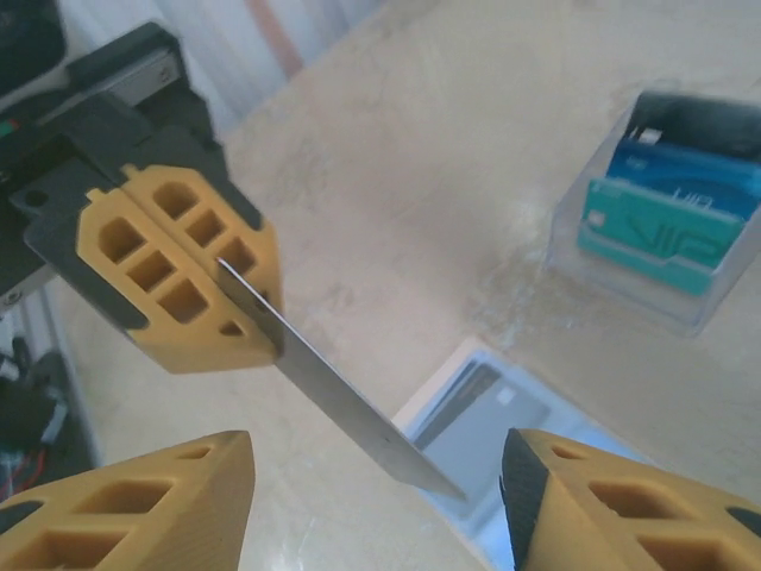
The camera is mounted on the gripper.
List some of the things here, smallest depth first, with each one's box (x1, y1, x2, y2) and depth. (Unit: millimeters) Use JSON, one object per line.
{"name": "teal card", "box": [577, 178, 744, 295], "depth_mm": 289}
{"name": "clear plastic box", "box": [546, 108, 761, 335], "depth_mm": 291}

